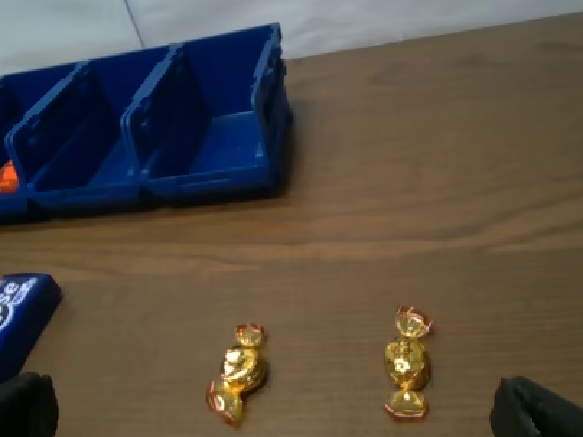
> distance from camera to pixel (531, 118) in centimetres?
38.1
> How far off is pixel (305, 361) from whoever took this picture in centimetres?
25.0
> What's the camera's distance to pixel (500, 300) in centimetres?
25.6
